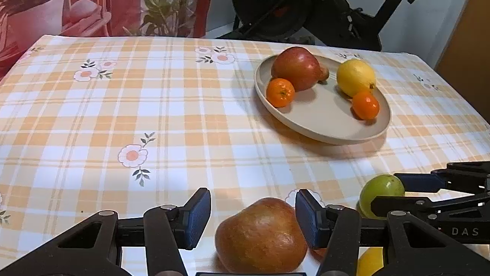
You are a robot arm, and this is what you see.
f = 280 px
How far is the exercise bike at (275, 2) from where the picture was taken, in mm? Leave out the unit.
1339

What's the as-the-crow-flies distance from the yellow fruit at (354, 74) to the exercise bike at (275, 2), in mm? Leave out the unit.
1115

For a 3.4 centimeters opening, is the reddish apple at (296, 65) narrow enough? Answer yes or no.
No

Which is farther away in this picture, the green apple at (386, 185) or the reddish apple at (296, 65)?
reddish apple

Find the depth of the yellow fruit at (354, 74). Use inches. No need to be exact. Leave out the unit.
15

